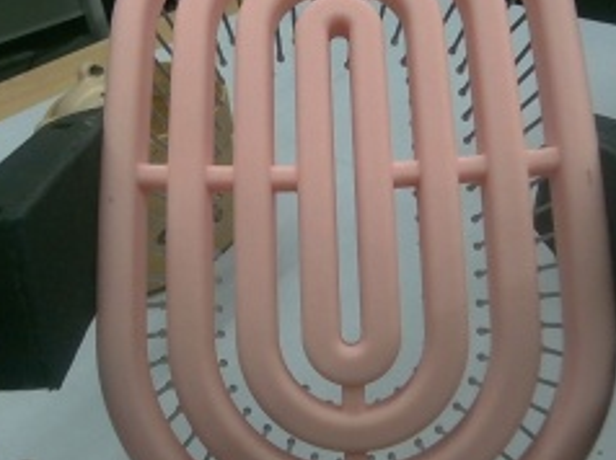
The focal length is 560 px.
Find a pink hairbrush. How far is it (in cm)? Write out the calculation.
Location: (376, 352)
Edge pixels: (104, 183), (599, 183)
Apparent size = 599 − 104 = 495 px
True size ≈ 6.8 cm
Depth = focal length × true size ÷ apparent size = 560 × 6.8 ÷ 495 = 7.7 cm
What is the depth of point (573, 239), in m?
0.08
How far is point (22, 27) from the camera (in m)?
1.66
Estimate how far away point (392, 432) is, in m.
0.07
